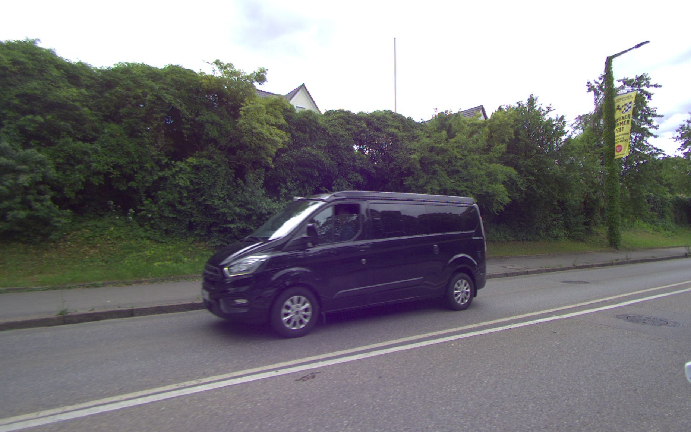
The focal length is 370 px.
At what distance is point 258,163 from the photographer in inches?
495

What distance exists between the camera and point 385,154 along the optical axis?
14.7m

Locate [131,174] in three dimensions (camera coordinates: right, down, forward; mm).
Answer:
(-6454, -1202, 11126)

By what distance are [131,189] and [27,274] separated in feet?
13.3

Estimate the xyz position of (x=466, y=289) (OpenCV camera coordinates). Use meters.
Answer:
(2.32, 1.34, 7.00)

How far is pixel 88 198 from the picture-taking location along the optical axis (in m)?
10.7

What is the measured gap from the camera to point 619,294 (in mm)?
7710

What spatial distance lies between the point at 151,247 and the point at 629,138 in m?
28.9

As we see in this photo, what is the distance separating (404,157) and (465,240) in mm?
7730

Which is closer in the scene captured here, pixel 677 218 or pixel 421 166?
pixel 421 166

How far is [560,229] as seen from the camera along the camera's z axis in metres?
21.8

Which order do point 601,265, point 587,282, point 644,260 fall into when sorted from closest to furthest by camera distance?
point 587,282
point 601,265
point 644,260

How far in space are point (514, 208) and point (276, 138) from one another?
1502 cm

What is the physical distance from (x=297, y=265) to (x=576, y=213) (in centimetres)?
2215

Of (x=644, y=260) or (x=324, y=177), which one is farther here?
(x=644, y=260)

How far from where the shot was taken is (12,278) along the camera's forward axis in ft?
24.5

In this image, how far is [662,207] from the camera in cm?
3571

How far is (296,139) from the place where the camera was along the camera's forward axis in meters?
13.3

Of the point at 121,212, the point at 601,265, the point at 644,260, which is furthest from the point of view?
the point at 644,260

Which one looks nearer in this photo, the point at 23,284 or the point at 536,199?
the point at 23,284

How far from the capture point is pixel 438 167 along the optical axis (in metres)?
14.7

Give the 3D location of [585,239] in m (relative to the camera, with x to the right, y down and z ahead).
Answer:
(14.32, 1.32, 21.80)

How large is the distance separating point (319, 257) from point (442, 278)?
8.00 ft
